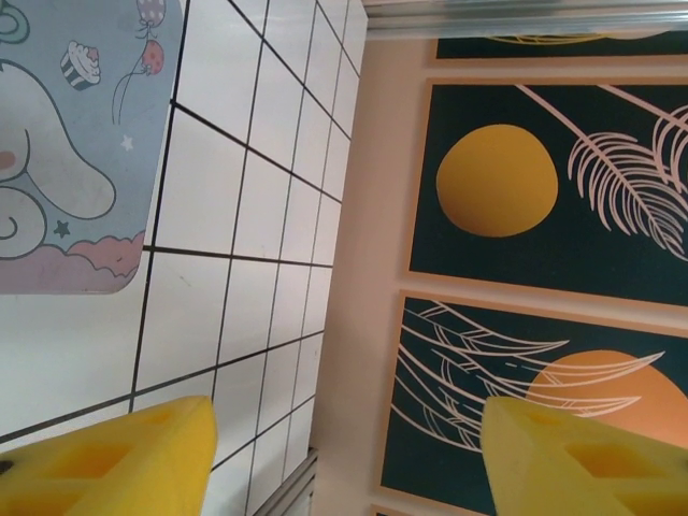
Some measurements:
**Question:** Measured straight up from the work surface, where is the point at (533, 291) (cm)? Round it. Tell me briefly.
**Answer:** The point at (533, 291) is 30 centimetres above the work surface.

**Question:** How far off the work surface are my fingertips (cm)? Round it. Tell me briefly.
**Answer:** The tool tip's height over the work surface is 19 centimetres.

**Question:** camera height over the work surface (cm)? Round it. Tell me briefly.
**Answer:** The camera is 21 centimetres above the work surface.

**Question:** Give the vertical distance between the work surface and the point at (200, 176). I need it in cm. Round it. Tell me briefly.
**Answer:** The point at (200, 176) is 0 centimetres above the work surface.

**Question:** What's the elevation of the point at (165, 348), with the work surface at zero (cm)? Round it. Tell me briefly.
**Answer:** The point at (165, 348) is 0 centimetres above the work surface.

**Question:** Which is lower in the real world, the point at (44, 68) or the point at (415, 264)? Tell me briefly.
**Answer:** Of the point at (44, 68) and the point at (415, 264), the point at (44, 68) is lower.

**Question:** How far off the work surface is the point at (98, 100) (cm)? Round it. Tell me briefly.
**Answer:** The point at (98, 100) is 8 centimetres above the work surface.

